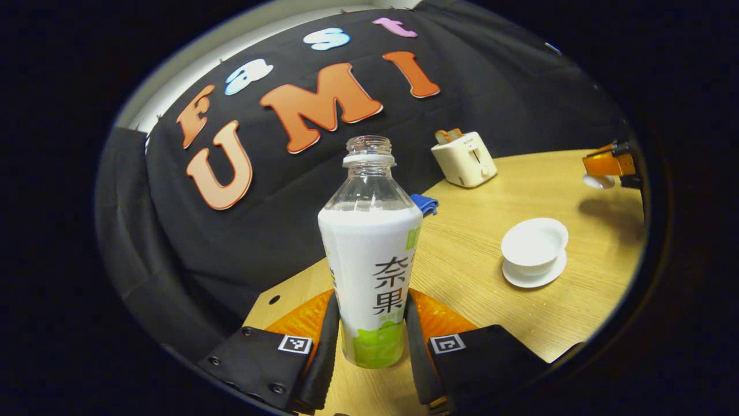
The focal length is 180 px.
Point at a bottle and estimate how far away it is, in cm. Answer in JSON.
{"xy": [370, 215], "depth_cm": 8.2}
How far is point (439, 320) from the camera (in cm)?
8.6
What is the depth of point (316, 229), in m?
0.62
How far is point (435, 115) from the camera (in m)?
0.62
